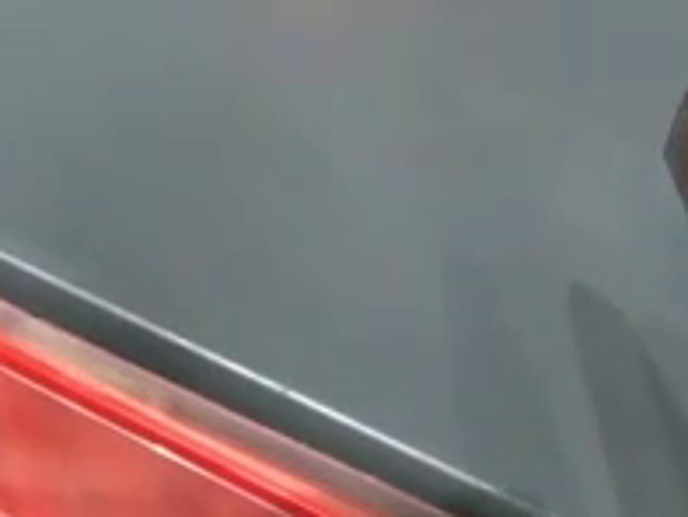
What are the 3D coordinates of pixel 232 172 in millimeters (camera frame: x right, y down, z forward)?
(-19, -14, 189)

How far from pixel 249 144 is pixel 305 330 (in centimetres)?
3.6

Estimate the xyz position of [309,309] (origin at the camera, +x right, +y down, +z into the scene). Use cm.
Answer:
(-0.6, 0.7, 17.6)

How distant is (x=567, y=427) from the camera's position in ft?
0.565

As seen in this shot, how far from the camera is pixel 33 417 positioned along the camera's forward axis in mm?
176

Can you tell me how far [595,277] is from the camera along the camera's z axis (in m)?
0.188

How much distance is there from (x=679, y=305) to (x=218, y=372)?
2.82 inches

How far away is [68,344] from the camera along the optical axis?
0.549 feet

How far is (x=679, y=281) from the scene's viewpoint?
190 mm

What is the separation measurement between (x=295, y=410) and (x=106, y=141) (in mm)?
56

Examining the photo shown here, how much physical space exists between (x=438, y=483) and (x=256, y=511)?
0.026 metres

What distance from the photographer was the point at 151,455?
17.0 cm

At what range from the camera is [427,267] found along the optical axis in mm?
184

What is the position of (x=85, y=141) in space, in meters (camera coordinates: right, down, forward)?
(-0.043, -0.019, 0.188)

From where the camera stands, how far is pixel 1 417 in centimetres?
17.9

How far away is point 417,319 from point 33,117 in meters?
0.072

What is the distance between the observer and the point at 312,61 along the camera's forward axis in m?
0.205
